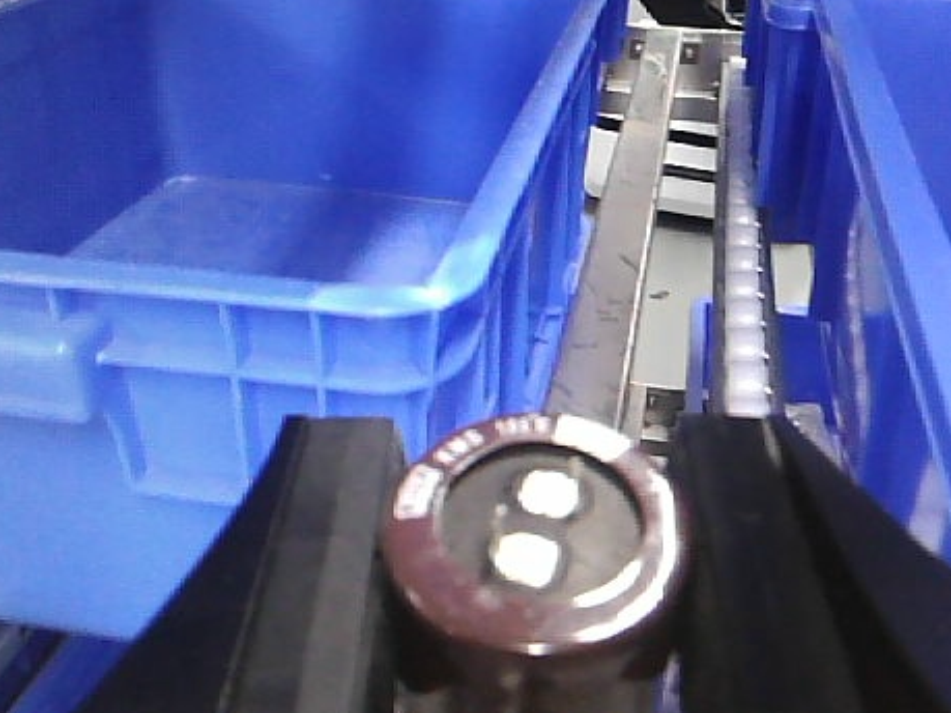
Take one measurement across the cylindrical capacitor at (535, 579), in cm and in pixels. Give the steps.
Actual size ≈ 2.4 cm
Opposite edges: (392, 579), (680, 579)
Size in pixels = 680 - 392 = 288 px
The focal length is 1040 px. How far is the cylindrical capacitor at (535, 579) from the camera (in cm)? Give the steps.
Distance = focal length · actual size / size in pixels = 1040 · 2.4 / 288 = 8.7 cm
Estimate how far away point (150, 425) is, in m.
0.31
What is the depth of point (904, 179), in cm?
36.0
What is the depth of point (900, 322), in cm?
29.4
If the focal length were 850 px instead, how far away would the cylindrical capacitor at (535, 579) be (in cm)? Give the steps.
Distance = focal length · actual size / size in pixels = 850 · 2.4 / 288 = 7.1 cm
